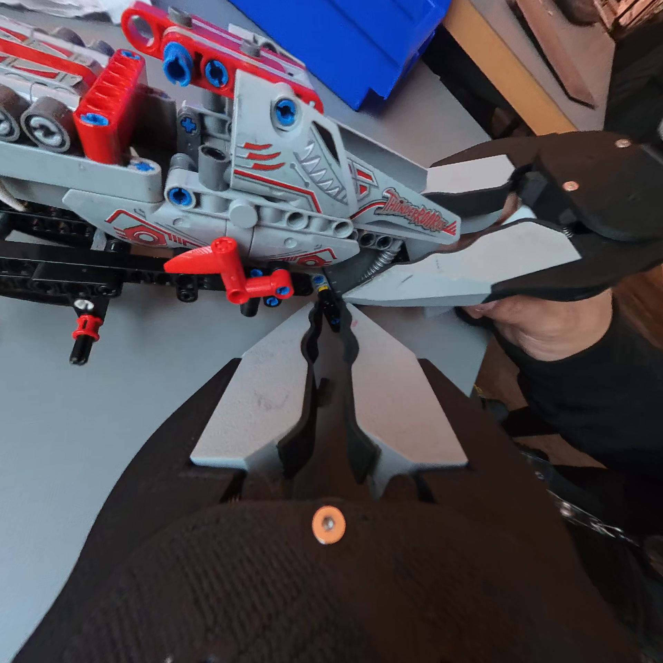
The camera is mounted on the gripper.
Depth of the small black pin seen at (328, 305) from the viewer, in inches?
5.4 inches

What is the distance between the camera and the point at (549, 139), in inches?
5.8 inches

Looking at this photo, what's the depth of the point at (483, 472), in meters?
0.062 meters

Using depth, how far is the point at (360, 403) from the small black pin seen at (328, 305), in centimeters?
6.8 centimeters

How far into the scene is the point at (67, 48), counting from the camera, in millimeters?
74 millimeters

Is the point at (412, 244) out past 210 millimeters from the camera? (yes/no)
no

